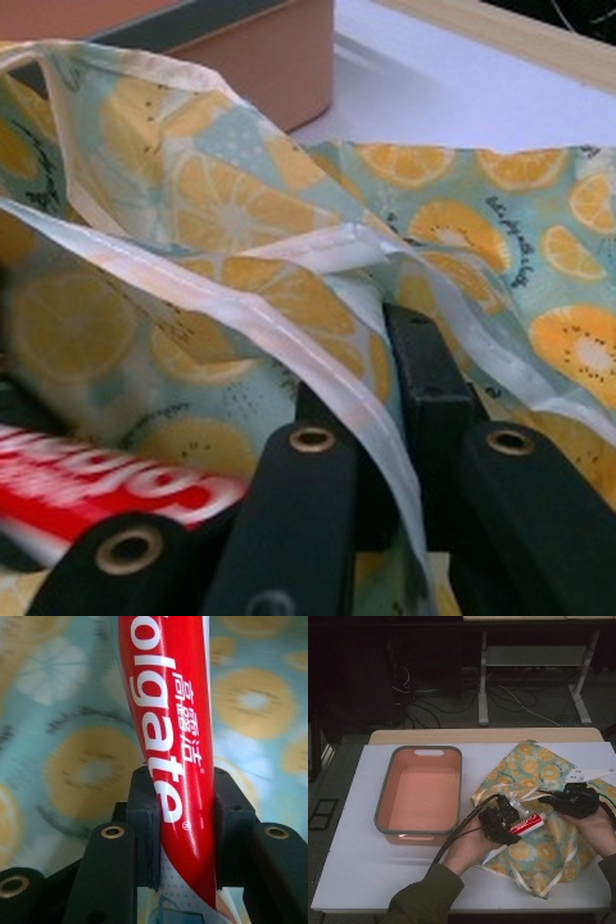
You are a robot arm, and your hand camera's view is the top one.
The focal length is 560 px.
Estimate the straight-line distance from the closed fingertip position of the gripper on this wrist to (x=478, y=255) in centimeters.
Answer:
14.6

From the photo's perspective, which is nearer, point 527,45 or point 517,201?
point 517,201

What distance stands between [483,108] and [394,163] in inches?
3.73

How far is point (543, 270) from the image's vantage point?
232 mm

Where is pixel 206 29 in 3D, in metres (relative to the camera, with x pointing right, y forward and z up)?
(-0.044, 0.243, 0.121)

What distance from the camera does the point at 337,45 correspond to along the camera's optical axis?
1.245 ft

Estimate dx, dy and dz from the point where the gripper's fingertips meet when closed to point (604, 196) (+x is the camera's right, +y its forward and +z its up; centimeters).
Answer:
(12.4, 13.9, 5.8)

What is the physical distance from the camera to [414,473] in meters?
0.08

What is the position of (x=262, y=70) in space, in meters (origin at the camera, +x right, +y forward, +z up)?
(-0.022, 0.282, 0.120)

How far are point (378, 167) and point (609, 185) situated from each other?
0.11m

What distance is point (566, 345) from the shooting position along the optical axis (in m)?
0.21

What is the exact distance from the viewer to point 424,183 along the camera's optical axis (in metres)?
0.26

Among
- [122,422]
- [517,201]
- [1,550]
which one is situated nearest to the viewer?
[1,550]

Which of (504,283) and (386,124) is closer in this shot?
(504,283)

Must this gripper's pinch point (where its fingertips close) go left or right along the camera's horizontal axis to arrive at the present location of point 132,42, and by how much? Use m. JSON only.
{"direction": "left", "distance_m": 0.083}

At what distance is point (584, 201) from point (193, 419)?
19.6cm

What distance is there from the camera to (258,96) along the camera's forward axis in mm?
288

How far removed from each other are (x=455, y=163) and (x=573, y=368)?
11.1 cm

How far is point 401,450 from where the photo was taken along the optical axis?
0.08 m

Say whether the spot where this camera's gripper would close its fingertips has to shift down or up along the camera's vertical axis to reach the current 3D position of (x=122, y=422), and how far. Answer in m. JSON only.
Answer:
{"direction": "down", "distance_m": 0.034}

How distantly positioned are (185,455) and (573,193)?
20.4cm

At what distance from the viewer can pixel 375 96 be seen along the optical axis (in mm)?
339

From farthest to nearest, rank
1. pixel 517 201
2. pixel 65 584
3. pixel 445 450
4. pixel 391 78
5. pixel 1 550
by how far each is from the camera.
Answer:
1. pixel 391 78
2. pixel 517 201
3. pixel 1 550
4. pixel 445 450
5. pixel 65 584

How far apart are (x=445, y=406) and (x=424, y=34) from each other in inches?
14.53

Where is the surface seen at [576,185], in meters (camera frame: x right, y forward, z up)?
(0.125, 0.256, 0.057)

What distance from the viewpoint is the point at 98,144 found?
18.4 centimetres

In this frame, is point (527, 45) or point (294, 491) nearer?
point (294, 491)
